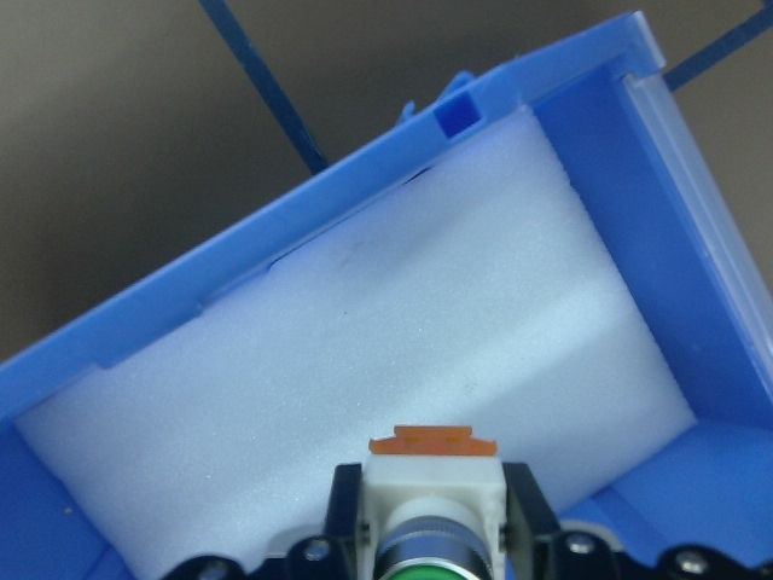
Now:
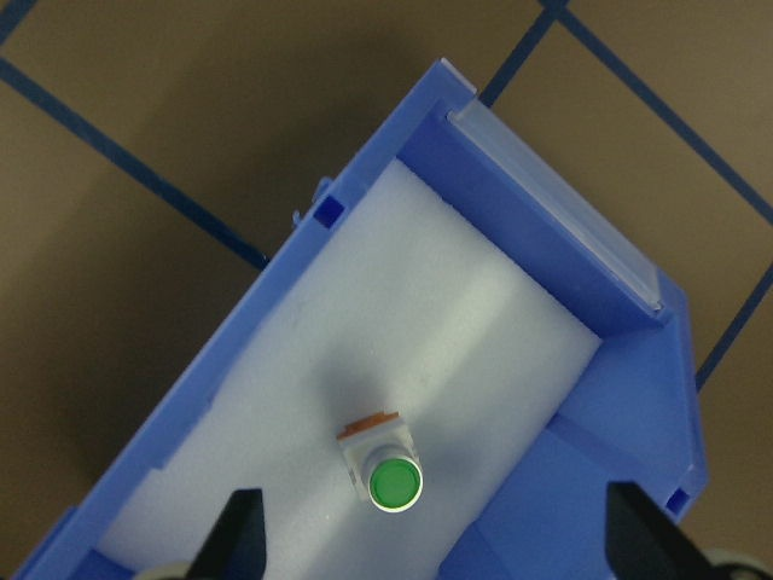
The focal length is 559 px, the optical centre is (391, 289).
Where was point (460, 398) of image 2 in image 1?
[503, 424]
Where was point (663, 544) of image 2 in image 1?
on the gripper
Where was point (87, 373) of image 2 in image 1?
[91, 233]
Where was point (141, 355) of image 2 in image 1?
[158, 235]
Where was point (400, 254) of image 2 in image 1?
[496, 228]
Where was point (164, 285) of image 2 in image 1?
[212, 165]
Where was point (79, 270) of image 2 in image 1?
[124, 111]
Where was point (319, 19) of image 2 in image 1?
out of view
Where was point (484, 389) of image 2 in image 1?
[535, 425]
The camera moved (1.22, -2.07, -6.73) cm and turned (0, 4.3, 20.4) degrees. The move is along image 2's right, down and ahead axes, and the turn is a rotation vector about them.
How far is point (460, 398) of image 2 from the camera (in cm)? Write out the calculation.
Match in image 1: (503, 424)
Lens distortion: small
Corrected for the turn = (503, 424) rotated by (0, -4.3, -20.4) degrees = (500, 383)
Parallax in x = 500 - 460 = 40 px
Pixels from centre = 500 - 391 = 109 px
Depth = (focal length * move right - pixels from centre * move ahead) / parallax = (559 * 1.22 - 109 * (-6.73)) / 40 = (681.98 - (-733.57)) / 40 = 1415.55 / 40 = 35.4 cm
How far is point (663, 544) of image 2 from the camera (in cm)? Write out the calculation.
Match in image 1: it moves with the camera, so can't triangulate
Depth by eye ~ 11.5 cm
